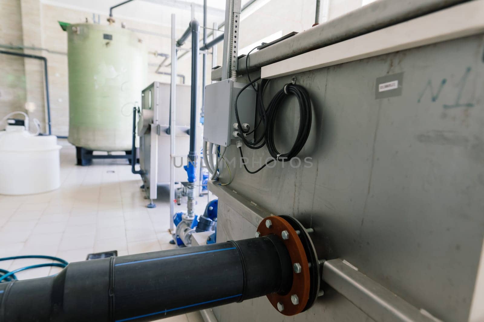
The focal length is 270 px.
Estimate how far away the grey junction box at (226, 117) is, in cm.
85.6
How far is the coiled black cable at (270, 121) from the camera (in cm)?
67.6
